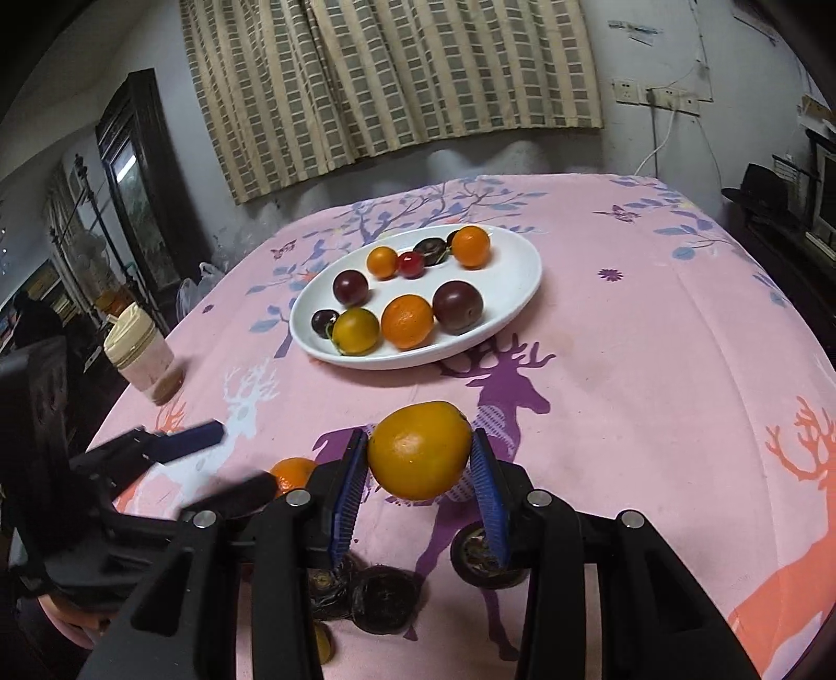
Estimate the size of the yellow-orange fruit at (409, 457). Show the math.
Real size ≈ 3.9 cm
Edges: (375, 477), (468, 424)
Size in the image = √((468 - 375)² + (477 - 424)²) = 107 px
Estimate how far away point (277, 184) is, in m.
1.04
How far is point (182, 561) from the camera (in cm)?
4.8
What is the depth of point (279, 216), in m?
1.23
